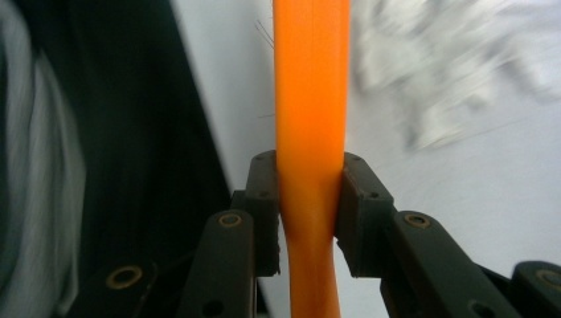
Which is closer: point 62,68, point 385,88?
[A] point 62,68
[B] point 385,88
B

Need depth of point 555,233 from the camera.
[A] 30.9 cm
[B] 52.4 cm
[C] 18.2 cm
C

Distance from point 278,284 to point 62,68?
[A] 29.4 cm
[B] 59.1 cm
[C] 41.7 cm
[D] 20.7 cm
A

